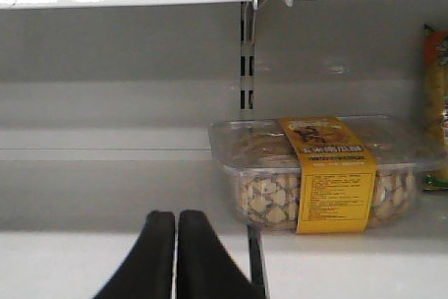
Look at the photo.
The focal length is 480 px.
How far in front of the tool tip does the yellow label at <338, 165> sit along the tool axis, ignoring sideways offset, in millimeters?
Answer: 331 millimeters
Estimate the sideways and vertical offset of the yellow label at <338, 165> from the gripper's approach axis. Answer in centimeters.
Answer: right: 16.1 centimeters, down: 14.1 centimeters
